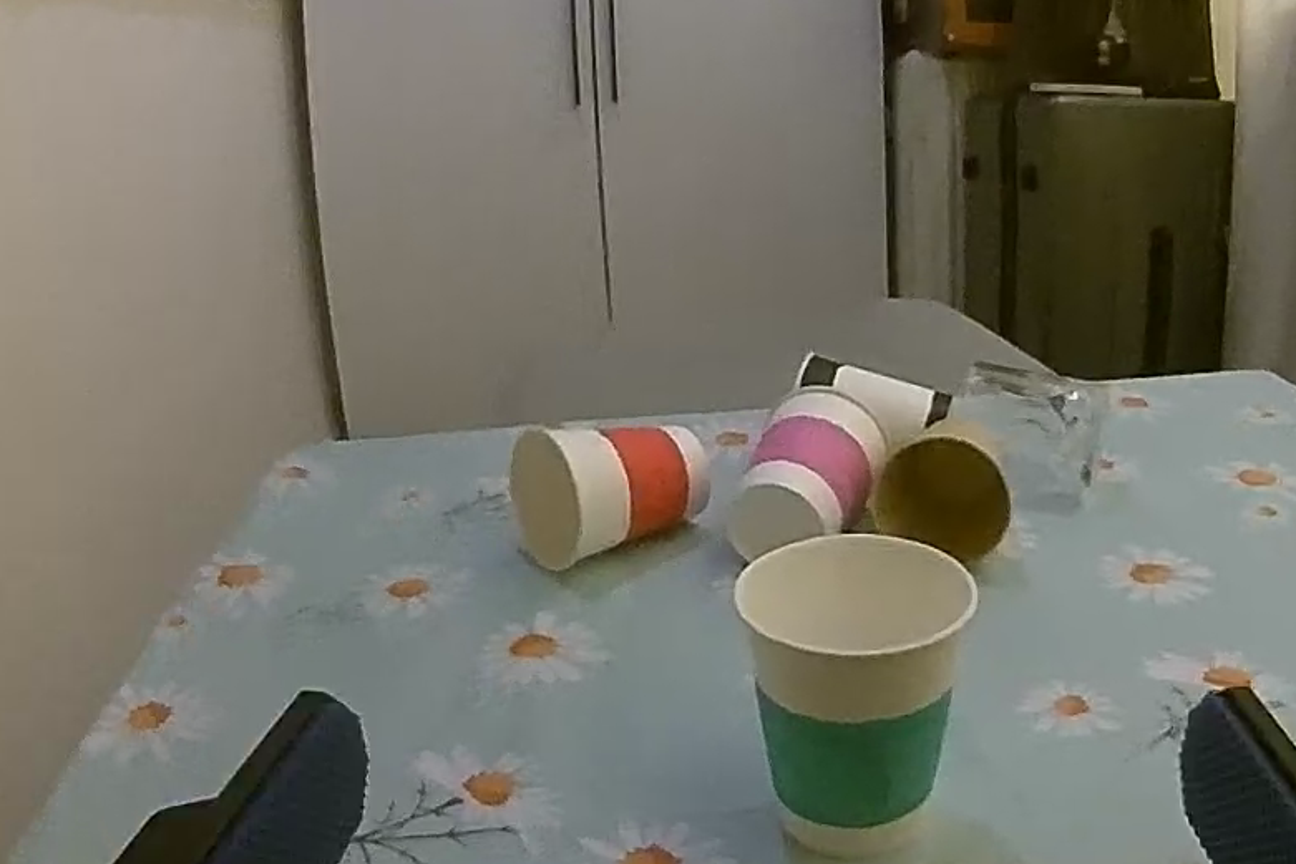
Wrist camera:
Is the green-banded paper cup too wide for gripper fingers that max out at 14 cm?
no

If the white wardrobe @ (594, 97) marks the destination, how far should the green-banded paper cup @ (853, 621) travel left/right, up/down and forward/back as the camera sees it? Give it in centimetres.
left 34.2 cm / up 61.0 cm / forward 132.2 cm

